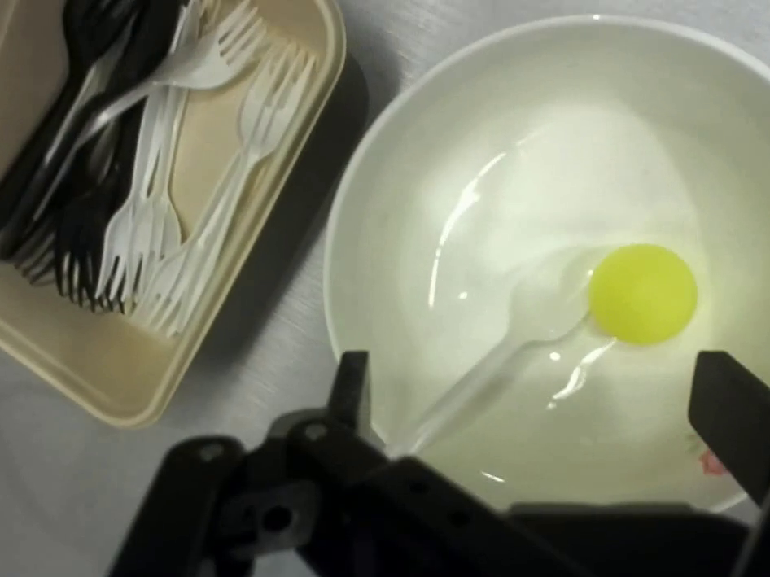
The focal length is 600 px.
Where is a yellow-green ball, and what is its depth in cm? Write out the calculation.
Position in the image: (643, 281)
Edges: (588, 294), (697, 294)
Span in pixels = 697 - 588 = 109 px
Actual span ≈ 4.0 cm
Depth = focal length * actual span / span in pixels = 600 * 4.0 / 109 = 22.0 cm
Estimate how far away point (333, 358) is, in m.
0.310
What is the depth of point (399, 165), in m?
0.225
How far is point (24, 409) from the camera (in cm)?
36.5
